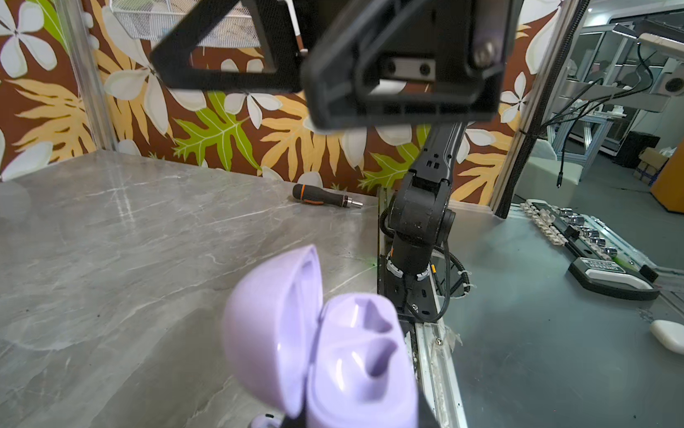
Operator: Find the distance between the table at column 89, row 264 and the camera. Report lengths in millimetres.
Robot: 401 millimetres
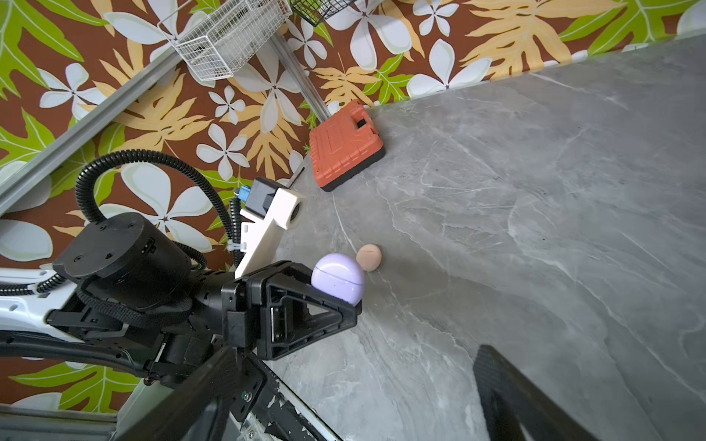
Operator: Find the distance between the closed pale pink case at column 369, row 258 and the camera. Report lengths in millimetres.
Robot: 445 millimetres
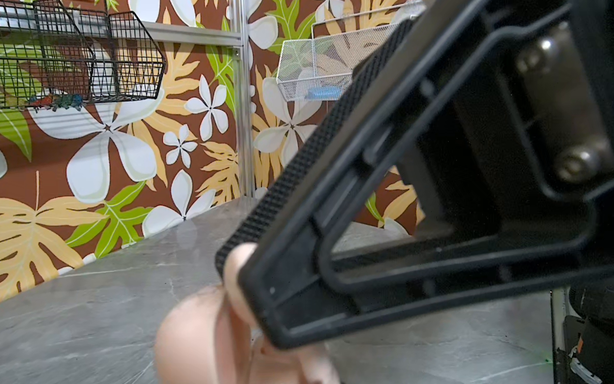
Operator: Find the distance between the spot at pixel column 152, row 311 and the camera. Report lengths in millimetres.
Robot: 493 millimetres
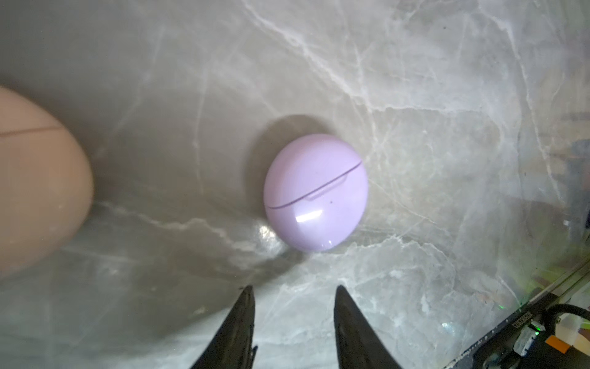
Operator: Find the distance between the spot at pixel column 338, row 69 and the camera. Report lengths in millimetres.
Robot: 99 millimetres
